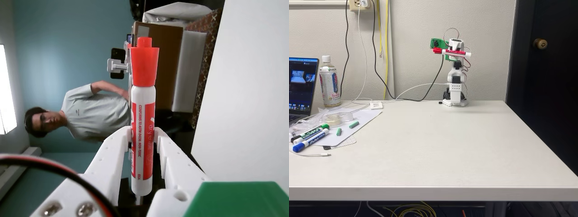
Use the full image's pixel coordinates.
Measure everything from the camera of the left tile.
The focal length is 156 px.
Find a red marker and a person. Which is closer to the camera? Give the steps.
Red marker: pixel (142, 122), depth ≈ 13.8 cm
Person: pixel (85, 112), depth ≈ 124.6 cm
Compare the depths: 13.8 < 124.6
Answer: red marker
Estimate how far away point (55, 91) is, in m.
3.356
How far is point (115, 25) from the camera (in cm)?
319.4
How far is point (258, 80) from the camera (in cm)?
29.3
